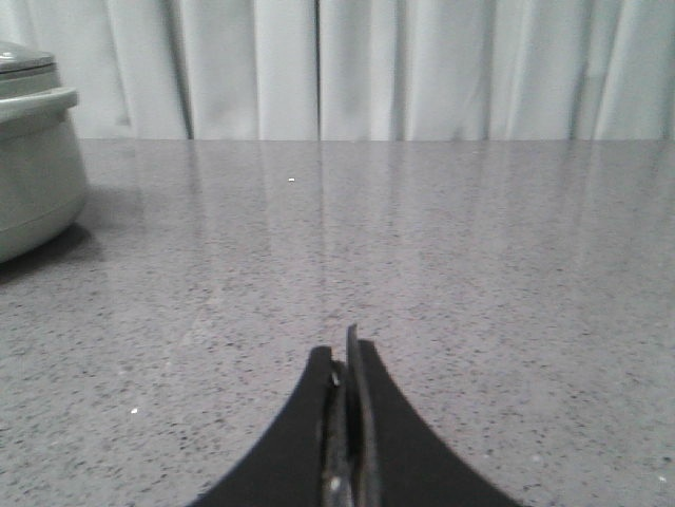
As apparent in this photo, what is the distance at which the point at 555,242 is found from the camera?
416 mm

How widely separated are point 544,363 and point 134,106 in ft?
2.272

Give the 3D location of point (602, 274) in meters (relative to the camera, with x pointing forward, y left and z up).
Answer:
(0.362, -0.186, -0.023)

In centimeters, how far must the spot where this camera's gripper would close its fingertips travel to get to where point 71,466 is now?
16.2

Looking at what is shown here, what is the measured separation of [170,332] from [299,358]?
8.2 centimetres

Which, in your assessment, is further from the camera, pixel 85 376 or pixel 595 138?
pixel 595 138

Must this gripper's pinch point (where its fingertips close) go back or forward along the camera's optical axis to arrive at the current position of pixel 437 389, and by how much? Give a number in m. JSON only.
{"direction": "forward", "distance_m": 0.138}

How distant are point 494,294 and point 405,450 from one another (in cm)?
28.4

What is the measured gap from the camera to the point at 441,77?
71.5cm

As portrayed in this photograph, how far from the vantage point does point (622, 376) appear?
26.1 centimetres

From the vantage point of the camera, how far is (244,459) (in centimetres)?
7.2

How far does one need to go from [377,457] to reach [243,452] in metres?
0.167

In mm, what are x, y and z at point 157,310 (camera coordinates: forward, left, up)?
(331, 112, -44)

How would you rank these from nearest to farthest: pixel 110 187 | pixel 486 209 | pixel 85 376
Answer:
pixel 85 376, pixel 486 209, pixel 110 187

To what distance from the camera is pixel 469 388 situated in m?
0.255

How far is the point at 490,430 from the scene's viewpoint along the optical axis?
230 mm

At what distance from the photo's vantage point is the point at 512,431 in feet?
0.750

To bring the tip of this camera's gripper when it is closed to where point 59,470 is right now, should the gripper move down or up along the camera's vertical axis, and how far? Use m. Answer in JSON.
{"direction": "down", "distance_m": 0.062}

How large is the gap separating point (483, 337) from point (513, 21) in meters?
0.532

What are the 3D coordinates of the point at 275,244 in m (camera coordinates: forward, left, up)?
(0.424, 0.048, -0.003)

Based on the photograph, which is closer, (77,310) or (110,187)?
(77,310)

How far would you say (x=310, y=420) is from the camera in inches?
3.21

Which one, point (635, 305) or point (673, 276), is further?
point (673, 276)

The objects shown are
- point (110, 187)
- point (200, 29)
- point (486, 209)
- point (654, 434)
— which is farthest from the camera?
point (200, 29)

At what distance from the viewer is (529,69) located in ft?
2.288

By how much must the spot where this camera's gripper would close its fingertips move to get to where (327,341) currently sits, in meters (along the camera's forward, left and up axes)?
(0.178, 0.007, -0.025)

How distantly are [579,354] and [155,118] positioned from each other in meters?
0.682
